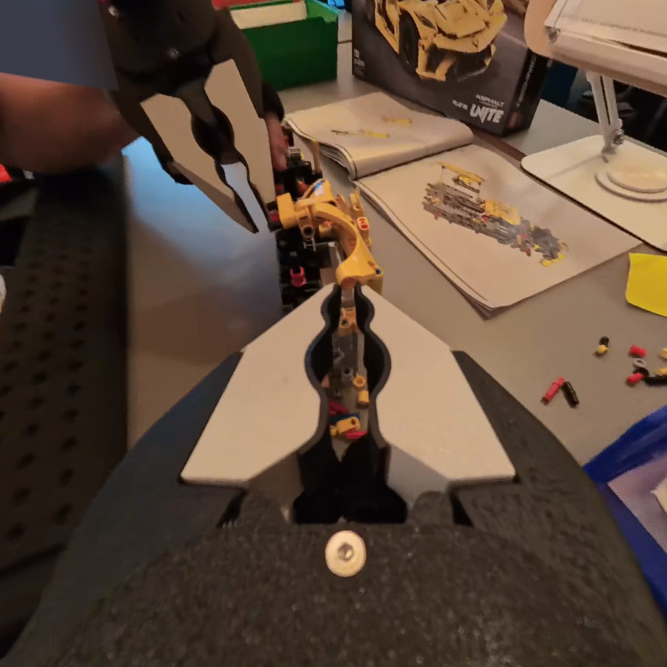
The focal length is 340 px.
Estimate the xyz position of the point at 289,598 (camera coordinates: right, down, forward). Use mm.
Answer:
(-6, 35, 47)

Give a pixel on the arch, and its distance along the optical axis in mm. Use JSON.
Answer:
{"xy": [359, 259], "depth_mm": 156}

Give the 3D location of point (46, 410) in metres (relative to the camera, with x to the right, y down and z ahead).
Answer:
(-0.197, 0.052, 0.246)

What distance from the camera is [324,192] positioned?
0.609 feet

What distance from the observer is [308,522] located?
205 millimetres

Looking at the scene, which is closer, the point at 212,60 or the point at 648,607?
the point at 648,607

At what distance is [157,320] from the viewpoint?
0.316 metres

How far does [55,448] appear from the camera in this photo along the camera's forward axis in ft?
0.751

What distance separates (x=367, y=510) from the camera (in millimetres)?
205

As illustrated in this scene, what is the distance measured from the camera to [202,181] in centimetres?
21.8

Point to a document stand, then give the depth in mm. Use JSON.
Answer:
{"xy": [645, 181], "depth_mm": 357}

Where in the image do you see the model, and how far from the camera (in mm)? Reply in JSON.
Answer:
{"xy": [298, 251], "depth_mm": 189}

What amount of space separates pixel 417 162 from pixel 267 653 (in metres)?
0.492

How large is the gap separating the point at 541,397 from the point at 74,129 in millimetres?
541

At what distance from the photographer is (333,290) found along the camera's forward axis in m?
0.127

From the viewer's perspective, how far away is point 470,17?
1.397 feet

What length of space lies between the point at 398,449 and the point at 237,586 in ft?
0.116

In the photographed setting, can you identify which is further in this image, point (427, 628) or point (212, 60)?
point (212, 60)

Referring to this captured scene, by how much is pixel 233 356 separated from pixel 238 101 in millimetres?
197

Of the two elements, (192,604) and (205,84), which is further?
(205,84)
